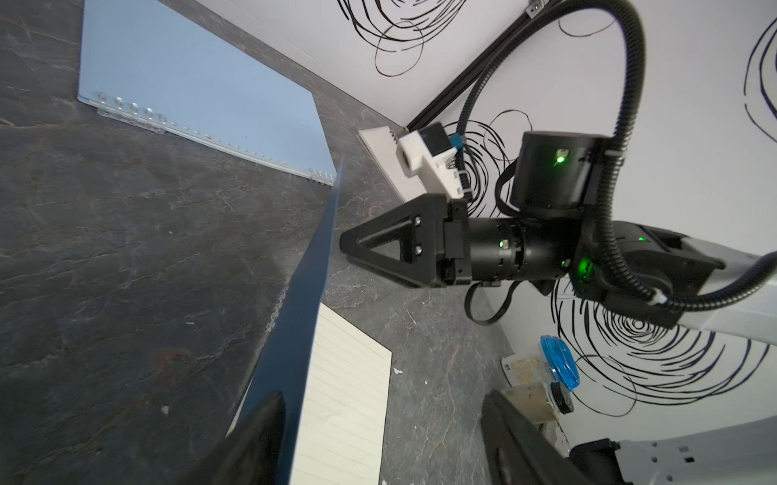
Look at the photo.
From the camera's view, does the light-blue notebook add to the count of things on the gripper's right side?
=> no
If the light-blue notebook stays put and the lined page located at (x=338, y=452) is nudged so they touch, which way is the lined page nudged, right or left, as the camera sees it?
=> left
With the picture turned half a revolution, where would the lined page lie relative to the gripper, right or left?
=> right
